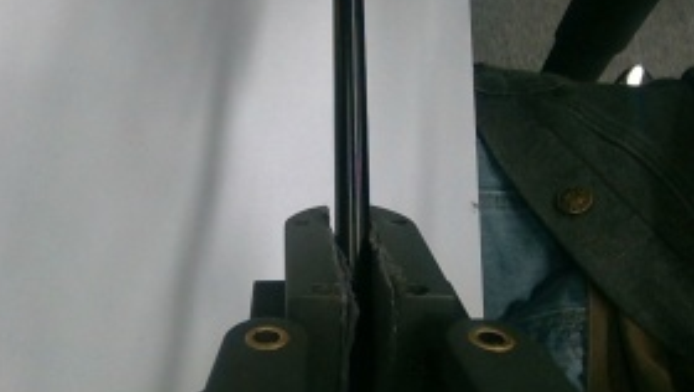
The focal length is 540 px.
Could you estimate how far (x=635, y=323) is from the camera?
10.40 inches

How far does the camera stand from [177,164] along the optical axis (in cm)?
18.6

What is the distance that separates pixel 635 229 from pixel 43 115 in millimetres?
275

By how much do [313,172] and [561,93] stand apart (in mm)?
219

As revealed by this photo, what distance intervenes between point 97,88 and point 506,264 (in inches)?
8.84

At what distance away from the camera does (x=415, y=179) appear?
20.0 cm

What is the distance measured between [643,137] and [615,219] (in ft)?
0.183

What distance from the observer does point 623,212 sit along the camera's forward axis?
0.943 ft

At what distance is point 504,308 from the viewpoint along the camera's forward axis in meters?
0.302

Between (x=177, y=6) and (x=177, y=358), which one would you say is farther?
(x=177, y=6)

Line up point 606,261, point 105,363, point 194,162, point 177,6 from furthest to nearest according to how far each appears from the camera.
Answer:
point 606,261 > point 177,6 > point 194,162 > point 105,363

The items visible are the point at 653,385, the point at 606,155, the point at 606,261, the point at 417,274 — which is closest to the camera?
the point at 417,274

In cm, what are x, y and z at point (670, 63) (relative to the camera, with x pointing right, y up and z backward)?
(63.4, 26.0, -113.2)

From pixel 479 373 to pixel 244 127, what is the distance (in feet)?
0.489

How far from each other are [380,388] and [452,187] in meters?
0.125

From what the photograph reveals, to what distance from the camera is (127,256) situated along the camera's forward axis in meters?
0.171

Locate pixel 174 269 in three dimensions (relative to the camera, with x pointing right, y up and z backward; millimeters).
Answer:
(-57, -24, -172)

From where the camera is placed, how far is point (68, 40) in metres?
0.197

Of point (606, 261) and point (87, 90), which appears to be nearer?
point (87, 90)

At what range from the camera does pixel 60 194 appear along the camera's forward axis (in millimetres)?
175

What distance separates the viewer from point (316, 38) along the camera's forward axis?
216 mm

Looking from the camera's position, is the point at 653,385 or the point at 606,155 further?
the point at 606,155

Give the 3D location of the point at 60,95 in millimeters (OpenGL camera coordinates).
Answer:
(-104, 37, -188)
